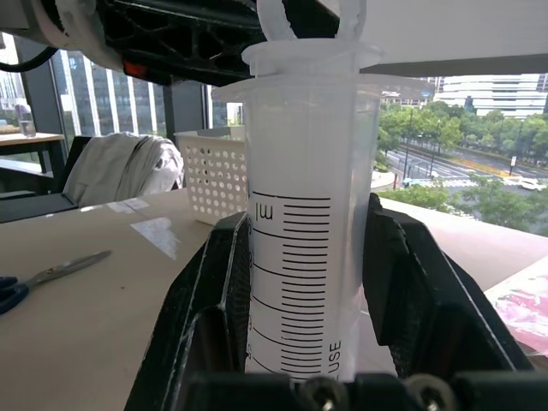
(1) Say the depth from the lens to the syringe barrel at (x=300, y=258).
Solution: 8.9 centimetres
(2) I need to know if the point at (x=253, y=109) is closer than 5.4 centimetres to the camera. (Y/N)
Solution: N
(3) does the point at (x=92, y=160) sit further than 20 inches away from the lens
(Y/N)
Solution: Y
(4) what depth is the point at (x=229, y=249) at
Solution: 7.7 centimetres
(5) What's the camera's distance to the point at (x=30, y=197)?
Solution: 88.4 centimetres
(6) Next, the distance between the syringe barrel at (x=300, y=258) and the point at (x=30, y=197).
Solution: 102.2 centimetres
